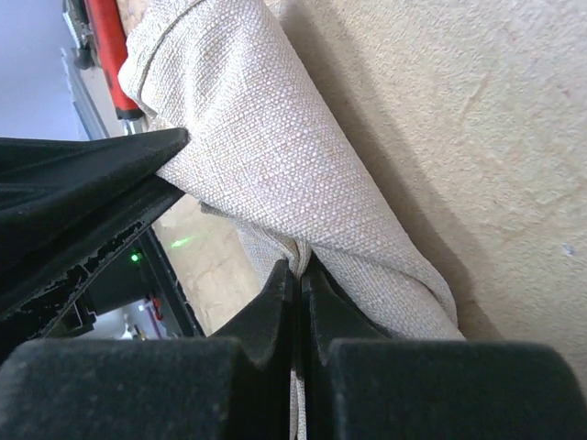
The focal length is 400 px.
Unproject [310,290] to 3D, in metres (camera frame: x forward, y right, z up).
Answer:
(0.108, 0.005, -0.019)

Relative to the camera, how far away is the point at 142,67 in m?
0.114

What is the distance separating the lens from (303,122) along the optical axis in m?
0.099

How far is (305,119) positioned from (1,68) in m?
0.548

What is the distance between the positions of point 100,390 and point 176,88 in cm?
9.5

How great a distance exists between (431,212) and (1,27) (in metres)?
0.547

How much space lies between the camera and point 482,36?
0.079m

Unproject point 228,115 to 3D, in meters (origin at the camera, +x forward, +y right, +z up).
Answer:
(0.102, -0.016, 0.027)

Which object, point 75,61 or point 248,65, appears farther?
point 75,61

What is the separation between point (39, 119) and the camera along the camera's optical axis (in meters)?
0.568

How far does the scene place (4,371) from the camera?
1.32 inches

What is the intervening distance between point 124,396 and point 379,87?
96mm

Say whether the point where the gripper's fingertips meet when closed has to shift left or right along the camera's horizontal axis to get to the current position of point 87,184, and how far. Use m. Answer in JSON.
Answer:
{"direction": "left", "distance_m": 0.052}

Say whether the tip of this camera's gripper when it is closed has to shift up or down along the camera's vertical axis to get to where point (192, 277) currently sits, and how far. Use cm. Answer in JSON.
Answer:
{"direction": "down", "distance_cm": 2.9}

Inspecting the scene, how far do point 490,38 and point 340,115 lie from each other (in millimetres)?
50

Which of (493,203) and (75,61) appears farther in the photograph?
(75,61)

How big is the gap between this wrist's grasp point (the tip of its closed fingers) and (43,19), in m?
0.500

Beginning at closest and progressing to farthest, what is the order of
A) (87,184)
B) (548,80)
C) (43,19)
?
(548,80)
(87,184)
(43,19)

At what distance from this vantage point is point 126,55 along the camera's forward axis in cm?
28.3

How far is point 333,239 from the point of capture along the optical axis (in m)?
0.095

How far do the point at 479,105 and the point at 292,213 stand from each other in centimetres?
4.7

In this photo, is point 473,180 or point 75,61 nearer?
point 473,180

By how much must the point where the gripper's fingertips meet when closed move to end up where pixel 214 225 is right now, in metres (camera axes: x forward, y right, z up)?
(0.095, -0.050, 0.015)

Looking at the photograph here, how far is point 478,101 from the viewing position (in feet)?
0.274

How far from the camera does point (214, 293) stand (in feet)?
0.953

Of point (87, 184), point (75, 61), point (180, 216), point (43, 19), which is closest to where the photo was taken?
point (87, 184)

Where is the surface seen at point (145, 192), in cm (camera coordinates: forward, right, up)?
(10.7, -4.0, 0.7)
